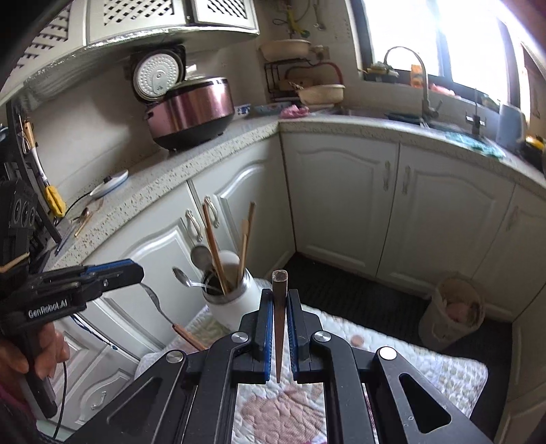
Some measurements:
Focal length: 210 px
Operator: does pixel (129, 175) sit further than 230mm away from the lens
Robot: yes
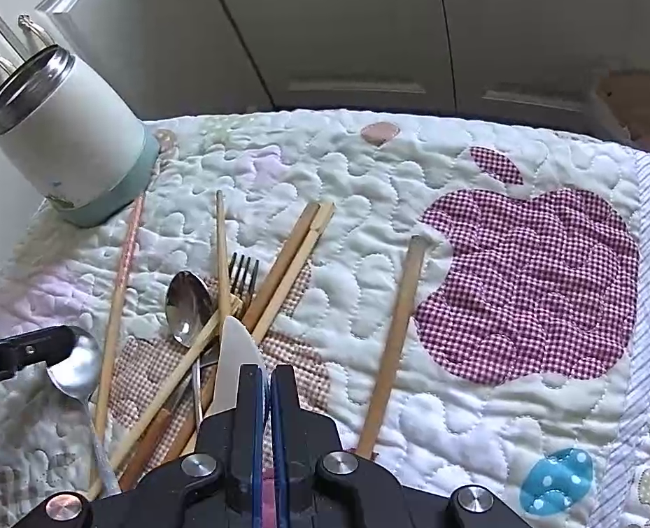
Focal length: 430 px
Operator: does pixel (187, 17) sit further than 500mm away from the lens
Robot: yes
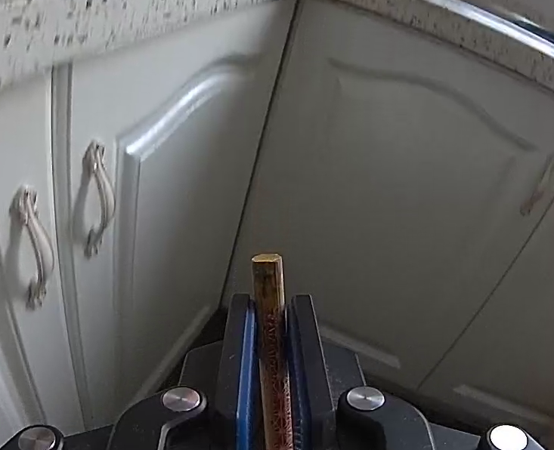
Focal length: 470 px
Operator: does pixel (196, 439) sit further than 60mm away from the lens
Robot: yes
